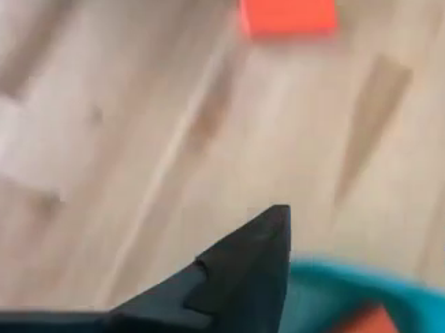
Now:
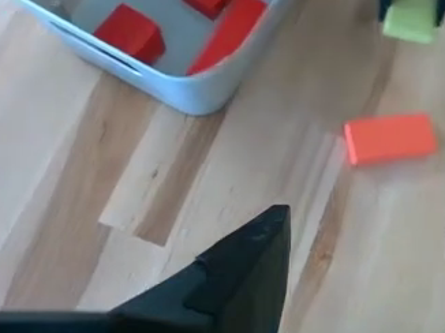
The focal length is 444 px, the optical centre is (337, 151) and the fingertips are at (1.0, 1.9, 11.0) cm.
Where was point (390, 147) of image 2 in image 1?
[288, 22]
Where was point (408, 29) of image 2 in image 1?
out of view
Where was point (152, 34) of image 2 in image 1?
out of view
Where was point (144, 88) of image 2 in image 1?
out of view
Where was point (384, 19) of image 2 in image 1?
out of view
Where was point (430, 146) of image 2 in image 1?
[332, 25]
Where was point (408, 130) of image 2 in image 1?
[308, 1]
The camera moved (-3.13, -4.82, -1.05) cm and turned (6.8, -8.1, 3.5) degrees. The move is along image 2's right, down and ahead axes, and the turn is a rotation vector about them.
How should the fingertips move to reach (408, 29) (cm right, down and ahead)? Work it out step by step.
In image 1: out of view, so can't triangulate
Depth ≈ 27.4 cm
Right of the camera = (x - centre x) * depth / focal length = (408 - 337) * 27.4 / 444 = 4.4 cm
Down from the camera = (y - centre y) * depth / focal length = (29 - 151) * 27.4 / 444 = -7.5 cm
From the fingertips = (right, down, depth) - fingertips = (4.4, -7.5, 27.4) - (1.0, 1.9, 11.0) = (3.4, -9.4, 16.4) cm
Would closing now pinch that exact spot? no
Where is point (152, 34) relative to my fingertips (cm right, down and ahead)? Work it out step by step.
In image 1: out of view, so can't triangulate
Depth ≈ 28.1 cm
Right of the camera = (x - centre x) * depth / focal length = (152 - 337) * 28.1 / 444 = -11.7 cm
Down from the camera = (y - centre y) * depth / focal length = (34 - 151) * 28.1 / 444 = -7.4 cm
From the fingertips = (right, down, depth) - fingertips = (-11.7, -7.4, 28.1) - (1.0, 1.9, 11.0) = (-12.7, -9.3, 17.1) cm
Would closing now pinch that exact spot? no
